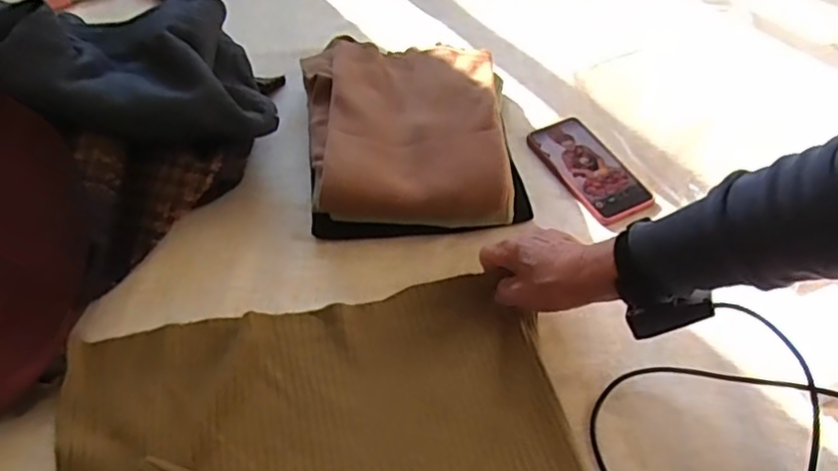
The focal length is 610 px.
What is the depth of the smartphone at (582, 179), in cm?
75.0
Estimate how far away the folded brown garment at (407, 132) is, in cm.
73.8
